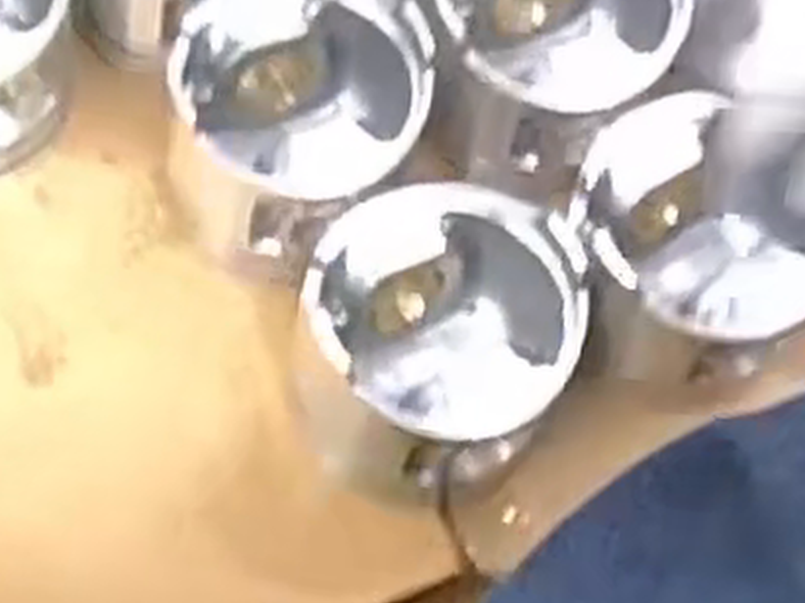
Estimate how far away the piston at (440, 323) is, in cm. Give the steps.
Edges: (423, 183), (423, 503)
Real size ≈ 13.7 cm
Size in the image = 503 − 183 = 320 px
Focal length ≈ 1470 px
Distance = focal length × real size ÷ size in the image = 1470 × 13.7 ÷ 320 = 62.9 cm
